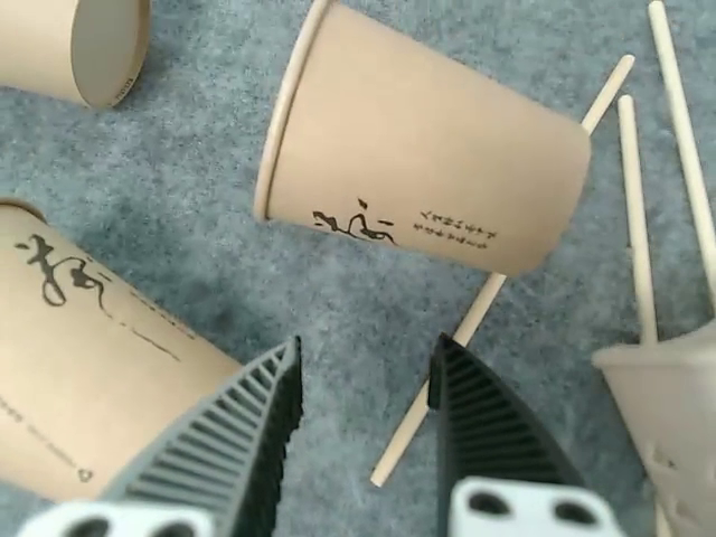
[request] Which is farther from the spot the photo was taken from, the point at x=455, y=235 or the point at x=225, y=40?
[reply] The point at x=225, y=40, by depth.
[request] Let me know the depth of the point at x=110, y=160. Report lengths in mm.
[reply] Close to 200 mm.
[request] What distance separates the point at x=106, y=329 from the camera? Report lengths in mm.
[reply] Estimated at 134 mm.
[request] How far does the camera sit from the point at x=291, y=363? Report lengths in mm.
[reply] Estimated at 117 mm.
